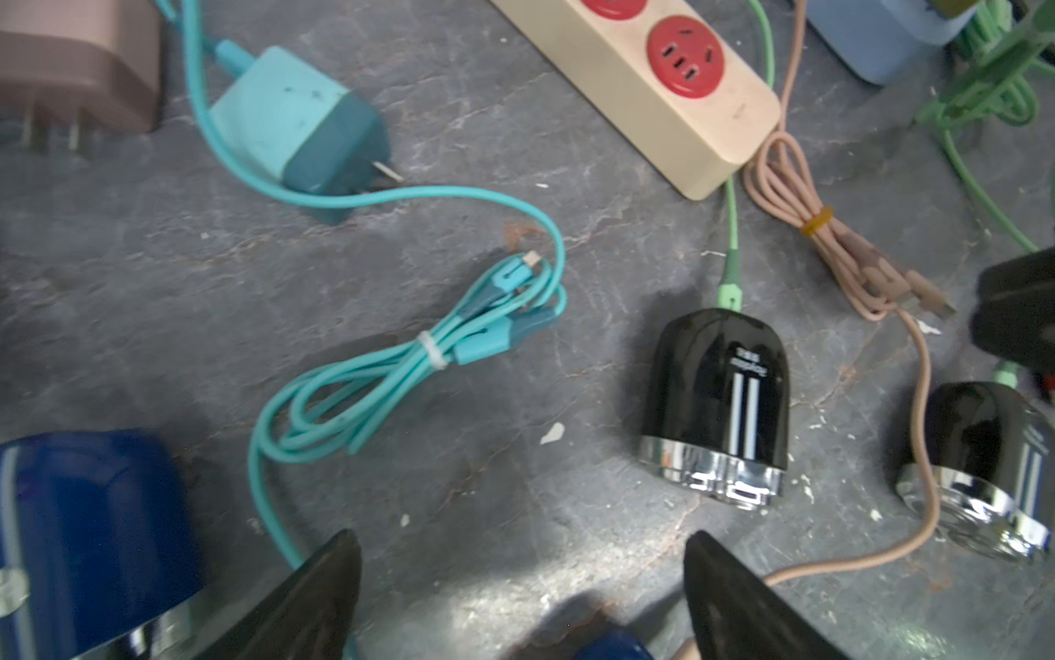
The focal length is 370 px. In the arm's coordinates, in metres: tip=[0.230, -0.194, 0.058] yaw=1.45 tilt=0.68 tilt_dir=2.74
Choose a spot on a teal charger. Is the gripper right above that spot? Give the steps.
Teal charger: pixel (294, 125)
Spot straight below the gripper: (494, 495)
Gap right in the image ≈ -0.075 m
Gap up in the image ≈ 0.121 m
Image right, in the arm's axes = (cos(yaw), sin(yaw)) = (cos(1.45), sin(1.45)) = (0.121, 0.993)
Image up, in the arm's axes = (-sin(yaw), cos(yaw)) = (-0.993, 0.121)
Move = gap right * image right + gap up * image up = -0.075 * (0.121, 0.993) + 0.121 * (-0.993, 0.121) = (-0.129, -0.060) m
Goal = tip + move = (0.230, -0.194) + (-0.129, -0.060) = (0.101, -0.254) m
Distance to move = sqrt((-0.129)^2 + (-0.060)^2) = 0.142 m
Lined up (within 0.02 m)? 0.142 >= 0.02, so no
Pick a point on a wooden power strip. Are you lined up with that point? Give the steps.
Wooden power strip: pixel (643, 56)
Spot straight below the gripper: (494, 495)
Gap right in the image ≈ 0.056 m
Gap up in the image ≈ 0.169 m
Image right, in the arm's axes = (cos(yaw), sin(yaw)) = (cos(1.45), sin(1.45)) = (0.121, 0.993)
Image up, in the arm's axes = (-sin(yaw), cos(yaw)) = (-0.993, 0.121)
Move = gap right * image right + gap up * image up = 0.056 * (0.121, 0.993) + 0.169 * (-0.993, 0.121) = (-0.161, 0.076) m
Goal = tip + move = (0.230, -0.194) + (-0.161, 0.076) = (0.069, -0.118) m
Distance to move = sqrt((-0.161)^2 + 0.076^2) = 0.178 m
Lined up (within 0.02 m)? 0.178 >= 0.02, so no
